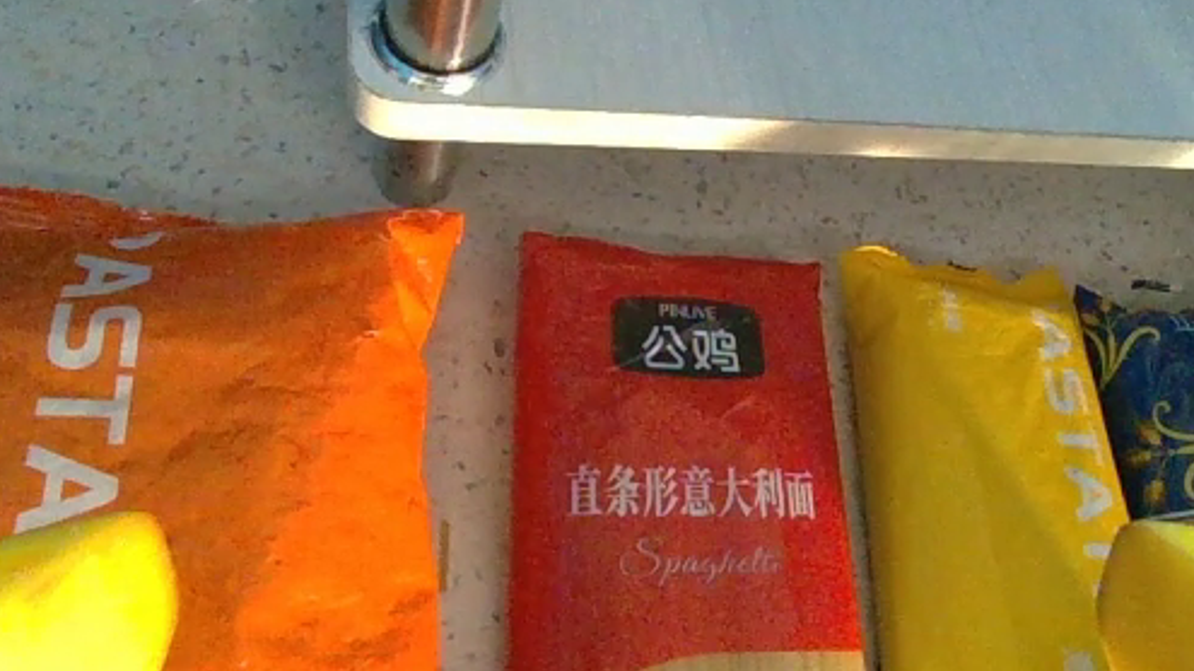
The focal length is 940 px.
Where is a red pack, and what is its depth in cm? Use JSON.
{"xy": [686, 667], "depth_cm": 20.5}
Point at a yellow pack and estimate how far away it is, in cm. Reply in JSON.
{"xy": [997, 515], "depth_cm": 24.1}
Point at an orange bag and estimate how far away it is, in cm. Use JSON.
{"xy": [66, 358], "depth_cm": 17.7}
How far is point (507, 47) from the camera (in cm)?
22.1
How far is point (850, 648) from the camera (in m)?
0.22
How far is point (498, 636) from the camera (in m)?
0.22
